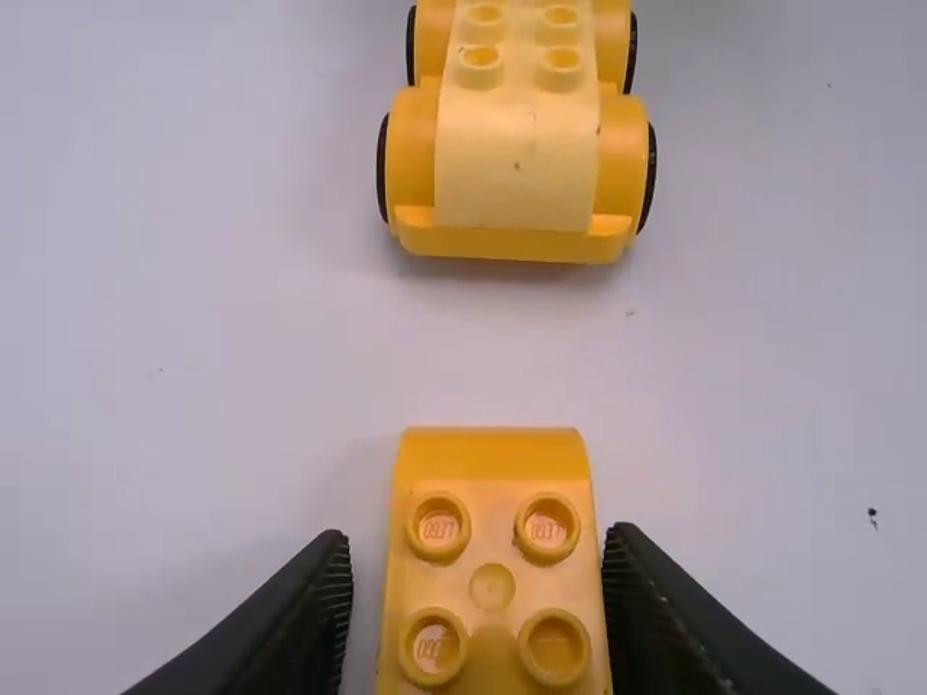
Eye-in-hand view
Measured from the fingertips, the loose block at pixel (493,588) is 15mm away.
